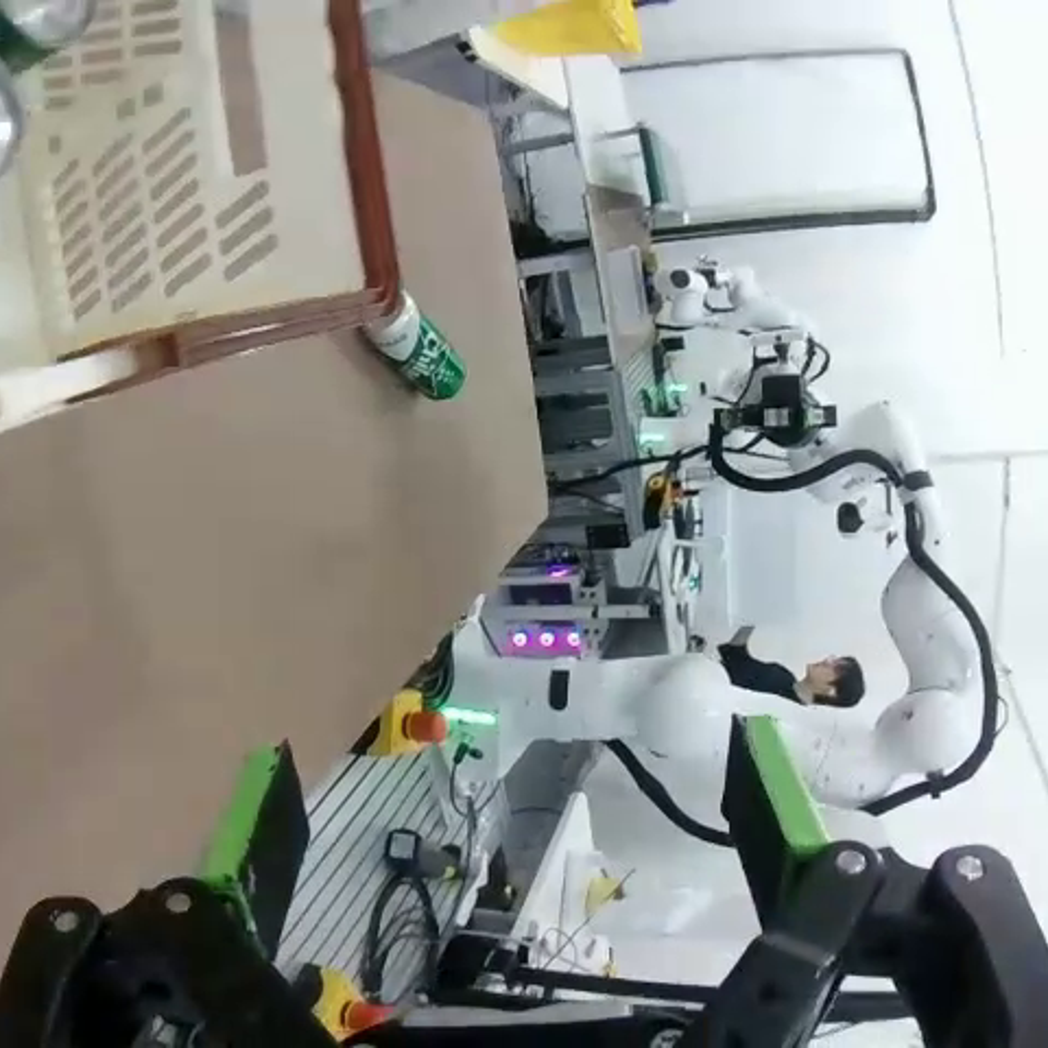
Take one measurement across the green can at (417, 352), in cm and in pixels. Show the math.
Real size ≈ 5.0 cm
Edges: (400, 369), (440, 332)
Size in pixels = √((440 - 400)² + (369 - 332)²) = 54 px
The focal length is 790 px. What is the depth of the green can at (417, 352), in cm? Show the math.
Depth = focal length · real size / size in pixels = 790 · 5.0 / 54 = 73.1 cm
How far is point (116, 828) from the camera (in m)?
0.40
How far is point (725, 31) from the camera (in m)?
3.56
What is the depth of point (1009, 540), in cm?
390.9
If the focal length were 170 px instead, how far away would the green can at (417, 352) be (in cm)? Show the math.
Depth = focal length · real size / size in pixels = 170 · 5.0 / 54 = 15.7 cm
